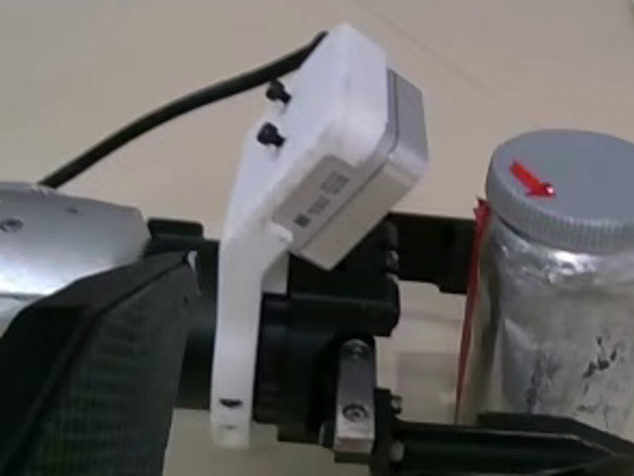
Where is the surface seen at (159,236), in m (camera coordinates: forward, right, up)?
(0.230, -0.041, 0.001)

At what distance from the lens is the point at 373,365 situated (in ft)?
0.684

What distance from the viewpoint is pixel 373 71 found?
18.8cm

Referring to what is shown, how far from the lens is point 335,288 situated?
8.24 inches

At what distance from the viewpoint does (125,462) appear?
8.3cm

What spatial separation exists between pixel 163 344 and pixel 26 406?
0.092 feet

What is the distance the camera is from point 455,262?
0.272 m

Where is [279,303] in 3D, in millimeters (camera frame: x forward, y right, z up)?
(205, -9, -15)

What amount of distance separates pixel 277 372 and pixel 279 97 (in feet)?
0.219

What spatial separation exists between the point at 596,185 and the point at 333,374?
0.083 meters

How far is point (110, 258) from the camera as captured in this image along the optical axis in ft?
0.702

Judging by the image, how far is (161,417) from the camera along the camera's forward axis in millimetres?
94

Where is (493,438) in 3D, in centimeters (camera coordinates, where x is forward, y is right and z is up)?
(21.4, 4.5, -5.1)

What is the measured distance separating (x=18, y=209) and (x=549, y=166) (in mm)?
135

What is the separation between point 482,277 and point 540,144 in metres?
0.040

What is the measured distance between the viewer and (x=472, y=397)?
0.251 m

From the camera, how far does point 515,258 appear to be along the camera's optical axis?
8.38 inches
